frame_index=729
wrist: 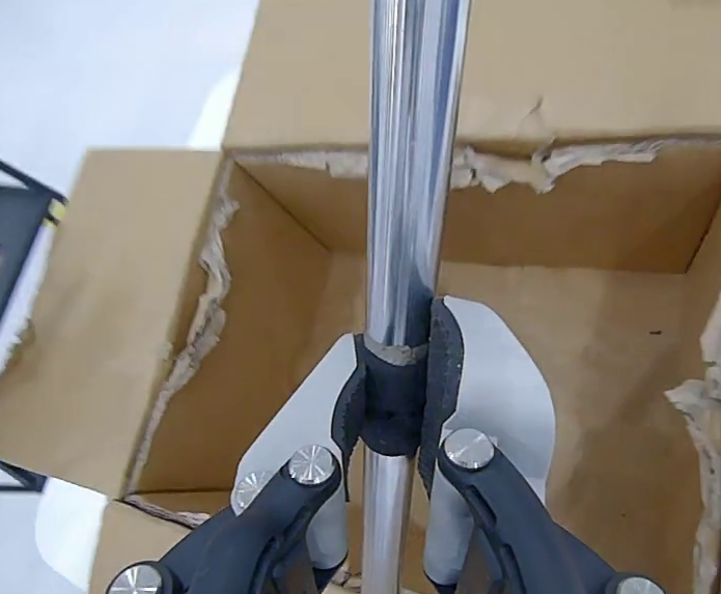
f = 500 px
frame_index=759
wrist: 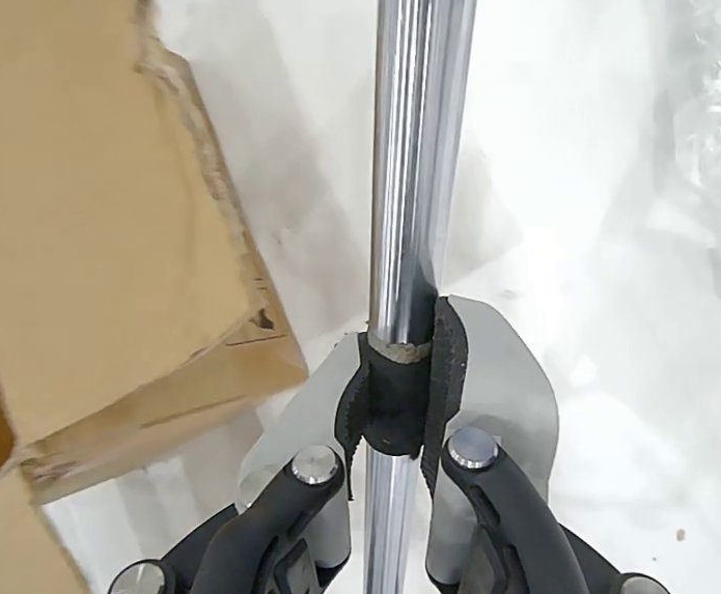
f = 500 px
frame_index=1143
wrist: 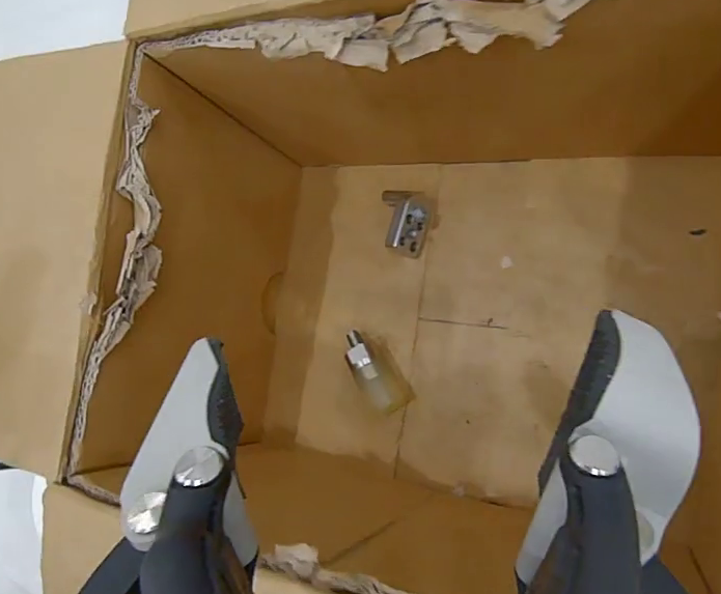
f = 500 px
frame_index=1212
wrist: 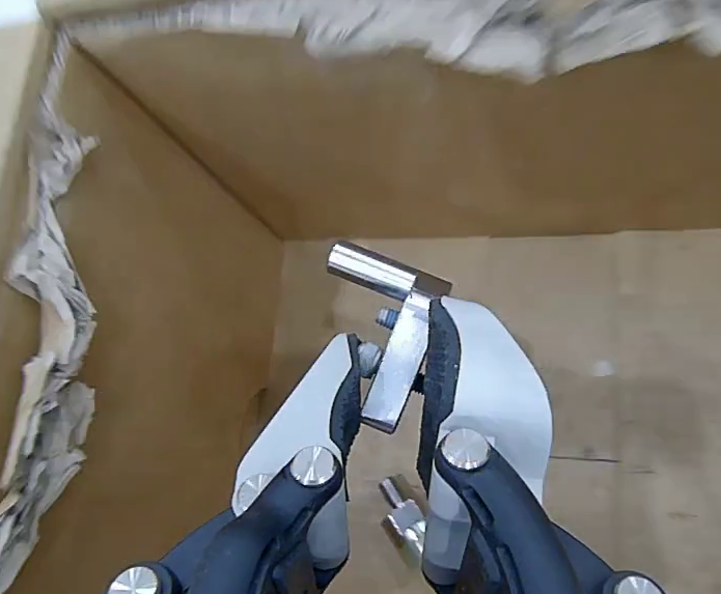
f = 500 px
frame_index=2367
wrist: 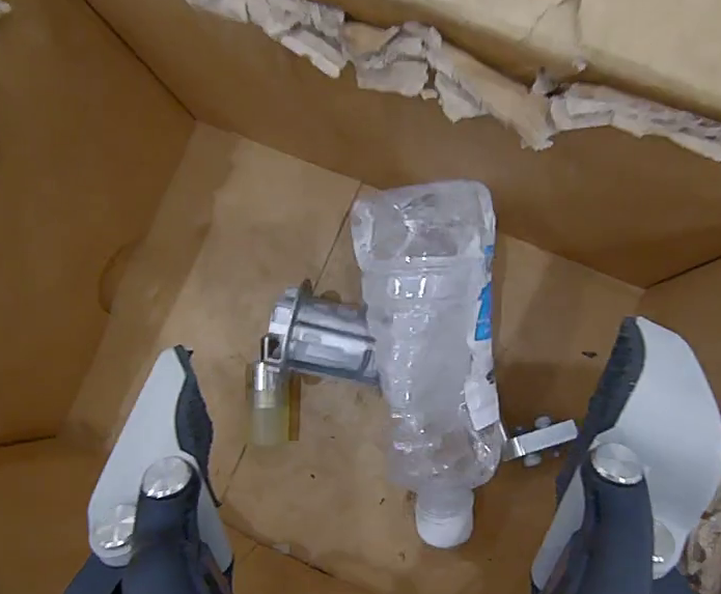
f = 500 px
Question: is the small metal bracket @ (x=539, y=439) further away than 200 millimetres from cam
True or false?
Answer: true

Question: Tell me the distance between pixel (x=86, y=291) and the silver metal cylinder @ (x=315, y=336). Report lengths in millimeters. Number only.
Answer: 138

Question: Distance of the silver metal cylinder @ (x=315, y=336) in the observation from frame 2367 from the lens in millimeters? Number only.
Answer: 239

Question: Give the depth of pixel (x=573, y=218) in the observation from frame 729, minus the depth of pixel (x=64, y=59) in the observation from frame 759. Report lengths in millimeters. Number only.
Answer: 128

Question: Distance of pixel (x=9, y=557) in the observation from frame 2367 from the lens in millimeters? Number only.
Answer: 197

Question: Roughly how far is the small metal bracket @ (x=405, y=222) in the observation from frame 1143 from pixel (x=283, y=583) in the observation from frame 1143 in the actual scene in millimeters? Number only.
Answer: 214

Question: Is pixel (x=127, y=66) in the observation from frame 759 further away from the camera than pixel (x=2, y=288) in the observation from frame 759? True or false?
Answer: false

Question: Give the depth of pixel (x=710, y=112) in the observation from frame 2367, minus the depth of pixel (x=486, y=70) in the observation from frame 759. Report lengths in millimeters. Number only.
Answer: -652

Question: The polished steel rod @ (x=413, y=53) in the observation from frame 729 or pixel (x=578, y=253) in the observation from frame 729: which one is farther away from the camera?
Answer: pixel (x=578, y=253) in the observation from frame 729

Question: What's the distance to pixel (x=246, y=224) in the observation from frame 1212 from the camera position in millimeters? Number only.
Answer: 246

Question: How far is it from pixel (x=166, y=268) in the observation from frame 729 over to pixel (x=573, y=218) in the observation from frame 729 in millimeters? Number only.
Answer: 258

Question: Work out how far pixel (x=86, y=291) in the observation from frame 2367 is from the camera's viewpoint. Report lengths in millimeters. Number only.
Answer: 286

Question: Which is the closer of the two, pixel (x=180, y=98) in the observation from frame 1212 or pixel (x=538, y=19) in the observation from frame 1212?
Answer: pixel (x=538, y=19) in the observation from frame 1212

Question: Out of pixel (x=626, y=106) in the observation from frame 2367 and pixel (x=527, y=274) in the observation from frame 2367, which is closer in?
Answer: pixel (x=626, y=106) in the observation from frame 2367

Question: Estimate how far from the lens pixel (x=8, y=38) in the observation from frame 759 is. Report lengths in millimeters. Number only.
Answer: 185

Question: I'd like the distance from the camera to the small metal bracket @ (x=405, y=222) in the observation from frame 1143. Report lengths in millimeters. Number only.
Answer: 322

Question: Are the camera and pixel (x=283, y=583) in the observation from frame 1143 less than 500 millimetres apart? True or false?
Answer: true

